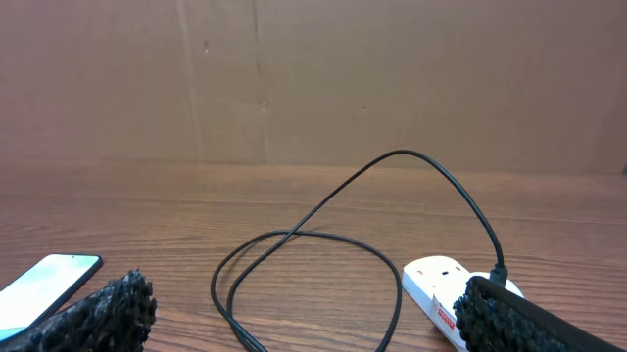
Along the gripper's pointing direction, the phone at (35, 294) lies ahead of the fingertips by 17.5 centimetres.
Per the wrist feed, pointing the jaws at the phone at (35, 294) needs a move down.
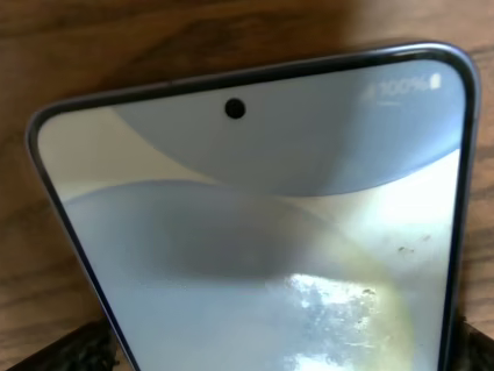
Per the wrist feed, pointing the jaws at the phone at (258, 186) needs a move up.
